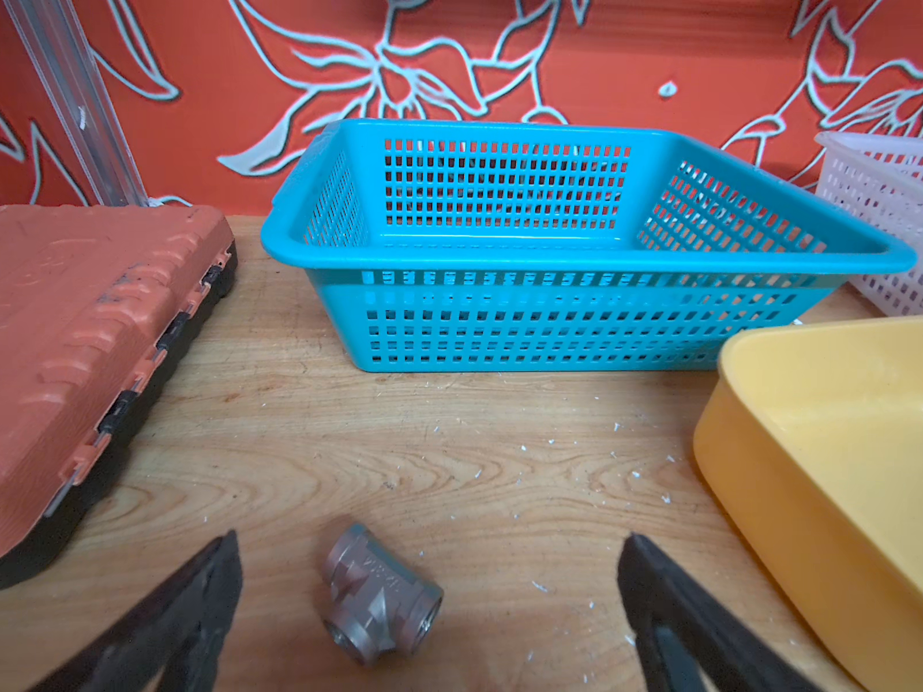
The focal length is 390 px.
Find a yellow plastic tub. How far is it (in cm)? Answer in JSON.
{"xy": [829, 383], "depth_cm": 23.7}
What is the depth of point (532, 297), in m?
0.211
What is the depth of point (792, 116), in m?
0.459
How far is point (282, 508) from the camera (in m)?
0.197
